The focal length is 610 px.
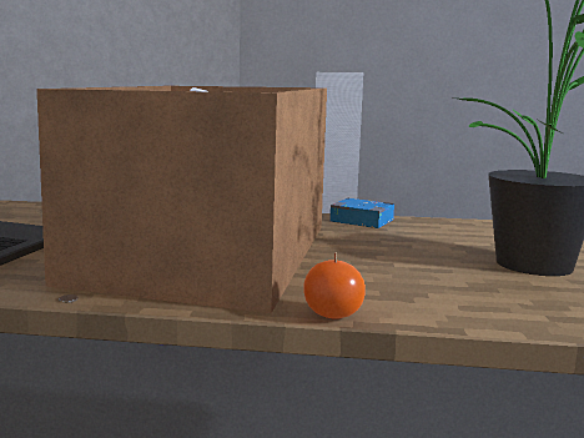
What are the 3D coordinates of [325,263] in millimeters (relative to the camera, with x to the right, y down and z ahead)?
(31, 44, 611)

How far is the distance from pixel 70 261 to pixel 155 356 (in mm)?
1505

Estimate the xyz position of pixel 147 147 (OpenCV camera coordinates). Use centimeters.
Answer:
(-14.7, -7.3, 60.8)

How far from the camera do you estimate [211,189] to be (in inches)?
23.83

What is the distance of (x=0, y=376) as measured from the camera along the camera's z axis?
1.876 meters

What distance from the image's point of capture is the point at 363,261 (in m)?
0.815

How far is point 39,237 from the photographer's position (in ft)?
2.680

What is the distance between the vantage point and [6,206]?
1055 millimetres

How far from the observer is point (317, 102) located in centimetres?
84.6

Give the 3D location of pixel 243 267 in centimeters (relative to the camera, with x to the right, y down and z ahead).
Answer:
(-4.9, 4.9, 61.7)

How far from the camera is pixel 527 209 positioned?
0.765 meters

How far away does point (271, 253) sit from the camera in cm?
60.9

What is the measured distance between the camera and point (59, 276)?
2.163ft
